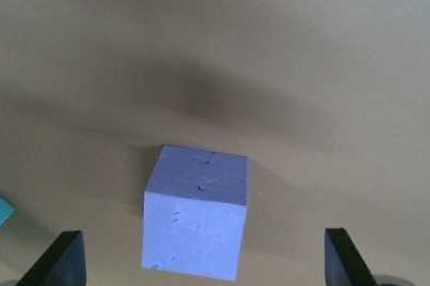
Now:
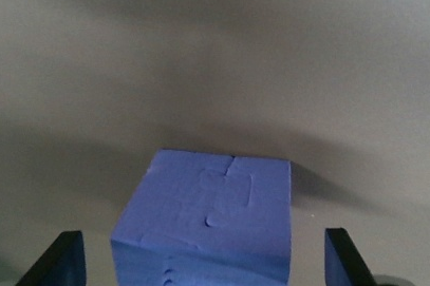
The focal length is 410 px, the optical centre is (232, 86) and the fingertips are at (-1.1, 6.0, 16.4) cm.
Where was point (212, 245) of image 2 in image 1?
[204, 199]
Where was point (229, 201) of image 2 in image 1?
[212, 176]
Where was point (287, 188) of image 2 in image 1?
[246, 172]
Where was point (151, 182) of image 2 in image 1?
[163, 163]
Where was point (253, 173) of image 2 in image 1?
[225, 163]
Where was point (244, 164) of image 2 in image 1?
[220, 157]
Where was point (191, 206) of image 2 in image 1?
[190, 178]
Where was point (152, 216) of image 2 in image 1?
[167, 182]
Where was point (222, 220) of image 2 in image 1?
[208, 186]
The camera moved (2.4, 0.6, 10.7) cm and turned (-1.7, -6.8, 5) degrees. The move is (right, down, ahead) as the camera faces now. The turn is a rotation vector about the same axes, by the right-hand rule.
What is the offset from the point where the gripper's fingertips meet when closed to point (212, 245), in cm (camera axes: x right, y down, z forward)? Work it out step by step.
Match in image 1: (204, 199)
Lens distortion: small
With the camera's turn undone = (204, 199) rotated by (1.7, 6.8, -5) degrees = (262, 186)
Shift in y = 186 - 245 = -59 px
Pixels from centre = 186 - 86 = 100 px
Depth = (focal length × move down - pixels from centre × move ahead) / shift = (410 × 0.6 - 100 × 10.7) / (-59) = (246 - 1070) / (-59) = -824 / (-59) = 14.0 cm
Right of the camera = (x - centre x) × depth / focal length = (212 - 232) × 14.0 / 410 = -0.7 cm
Down from the camera = (y - centre y) × depth / focal length = (245 - 86) × 14.0 / 410 = 5.4 cm
From the fingertips = (right, down, depth) - fingertips = (-0.7, 5.4, 14.0) - (-1.1, 6.0, 16.4) = (0.4, -0.6, -2.4) cm
Is that point where the fingertips would close? yes
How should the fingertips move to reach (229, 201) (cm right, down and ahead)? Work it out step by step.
Match in image 1: (212, 176)
Lens distortion: small
With the camera's turn undone = (212, 176) rotated by (1.7, 6.8, -5) degrees = (268, 163)
Shift in x = 268 - 229 = 39 px
Pixels from centre = 268 - 232 = 36 px
Depth = (focal length × move right - pixels from centre × move ahead) / shift = (410 × 2.4 - 36 × 10.7) / 39 = (984 - 385.2) / 39 = 598.8 / 39 = 15.4 cm
Right of the camera = (x - centre x) × depth / focal length = (229 - 232) × 15.4 / 410 = -0.1 cm
Down from the camera = (y - centre y) × depth / focal length = (201 - 86) × 15.4 / 410 = 4.3 cm
From the fingertips = (right, down, depth) - fingertips = (-0.1, 4.3, 15.4) - (-1.1, 6.0, 16.4) = (1.0, -1.7, -1.0) cm
Is that point where the fingertips would close? maybe
